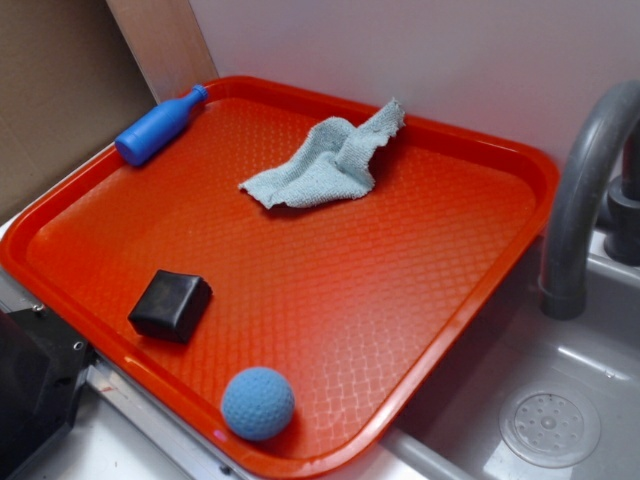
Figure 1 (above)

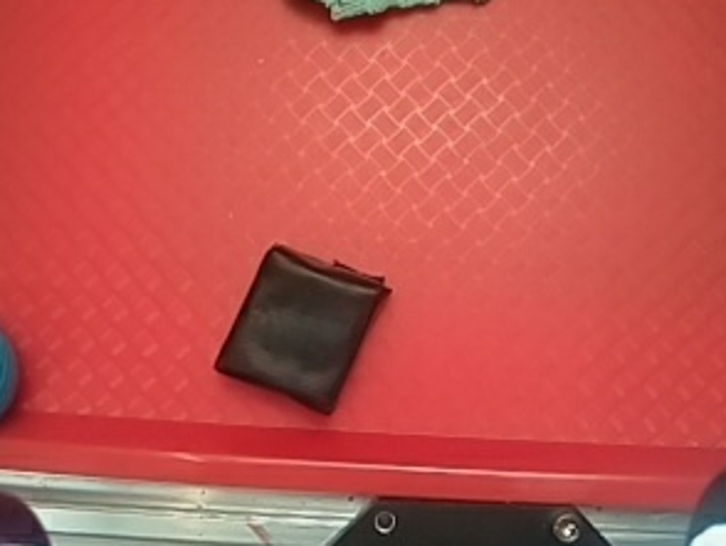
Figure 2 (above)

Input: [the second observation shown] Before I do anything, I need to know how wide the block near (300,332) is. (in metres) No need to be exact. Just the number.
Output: 0.04
